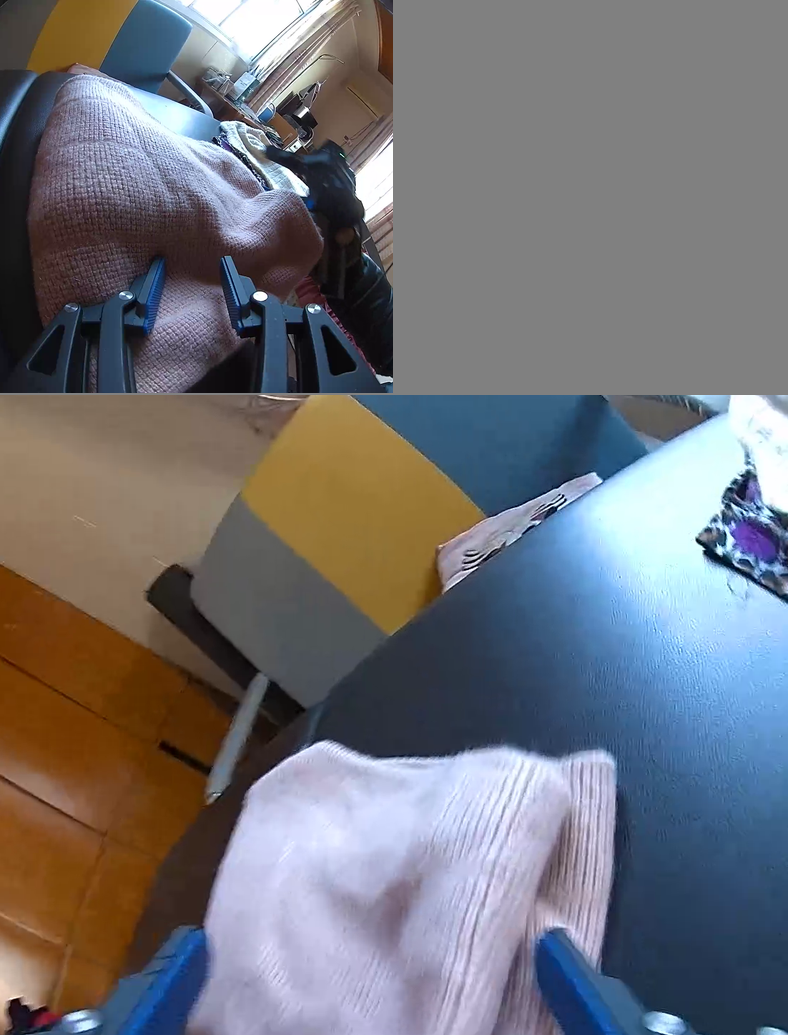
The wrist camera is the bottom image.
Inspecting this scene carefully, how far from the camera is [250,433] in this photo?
1.05m

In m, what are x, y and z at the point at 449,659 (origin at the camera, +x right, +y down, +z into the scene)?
(0.047, -0.048, 0.377)

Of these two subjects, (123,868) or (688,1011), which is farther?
(123,868)

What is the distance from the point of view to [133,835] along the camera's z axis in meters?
1.18

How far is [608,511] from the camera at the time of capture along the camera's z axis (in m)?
0.31

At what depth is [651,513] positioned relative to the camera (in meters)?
0.27

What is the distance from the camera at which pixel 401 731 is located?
14.57 inches

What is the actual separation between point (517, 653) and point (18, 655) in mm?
1645

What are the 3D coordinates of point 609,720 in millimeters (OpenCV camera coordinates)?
(109, -1, 207)

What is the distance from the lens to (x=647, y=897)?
0.459 ft

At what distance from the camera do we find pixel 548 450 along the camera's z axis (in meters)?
0.77

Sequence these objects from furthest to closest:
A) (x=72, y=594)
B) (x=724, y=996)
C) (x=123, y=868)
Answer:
(x=72, y=594) → (x=123, y=868) → (x=724, y=996)

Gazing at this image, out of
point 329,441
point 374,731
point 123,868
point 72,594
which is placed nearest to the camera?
point 374,731

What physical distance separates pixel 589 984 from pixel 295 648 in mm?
1195

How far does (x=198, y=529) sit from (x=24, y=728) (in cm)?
85.4

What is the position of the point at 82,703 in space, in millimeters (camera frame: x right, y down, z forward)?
(-1067, -95, 1262)

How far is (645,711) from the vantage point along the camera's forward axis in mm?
192

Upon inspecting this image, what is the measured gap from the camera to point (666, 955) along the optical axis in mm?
119

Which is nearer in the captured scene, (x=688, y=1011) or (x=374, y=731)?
(x=688, y=1011)

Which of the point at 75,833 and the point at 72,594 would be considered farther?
the point at 72,594

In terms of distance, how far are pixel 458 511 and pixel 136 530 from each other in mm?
1061

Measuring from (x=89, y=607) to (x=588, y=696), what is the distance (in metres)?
1.80

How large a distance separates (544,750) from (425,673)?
184 mm
